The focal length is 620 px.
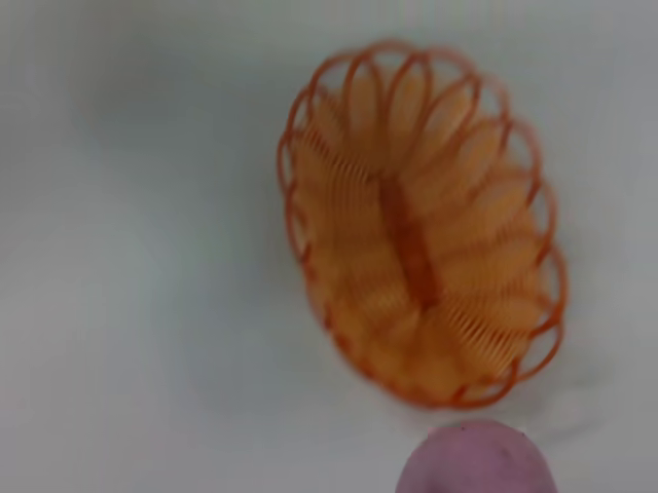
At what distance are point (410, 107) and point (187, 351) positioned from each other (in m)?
0.172

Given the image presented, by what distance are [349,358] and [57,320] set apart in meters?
0.145

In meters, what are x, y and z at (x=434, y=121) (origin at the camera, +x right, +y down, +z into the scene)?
(0.053, -0.068, 0.334)

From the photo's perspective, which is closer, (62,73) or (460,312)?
(460,312)

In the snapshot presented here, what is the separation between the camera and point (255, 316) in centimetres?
31.2

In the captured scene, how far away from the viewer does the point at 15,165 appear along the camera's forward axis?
33.7 centimetres

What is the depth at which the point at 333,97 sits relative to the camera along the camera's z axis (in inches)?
12.83

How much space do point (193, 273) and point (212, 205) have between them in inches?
1.51

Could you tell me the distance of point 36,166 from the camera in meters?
0.337

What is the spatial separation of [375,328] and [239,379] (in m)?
0.071

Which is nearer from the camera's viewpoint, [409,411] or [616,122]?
[409,411]

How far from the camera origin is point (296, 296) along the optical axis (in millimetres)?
316

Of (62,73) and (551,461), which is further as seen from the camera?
(62,73)

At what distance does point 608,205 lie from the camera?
0.334m

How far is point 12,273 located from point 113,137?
0.089 m

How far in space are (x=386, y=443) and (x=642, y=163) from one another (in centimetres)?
20.4

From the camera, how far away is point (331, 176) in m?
0.326

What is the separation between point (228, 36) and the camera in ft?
1.199

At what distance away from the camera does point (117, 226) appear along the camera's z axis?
0.327 metres

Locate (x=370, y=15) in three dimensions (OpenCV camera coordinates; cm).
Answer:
(2.1, -13.8, 37.1)

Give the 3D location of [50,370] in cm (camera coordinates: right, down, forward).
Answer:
(-13.7, 5.9, 30.2)
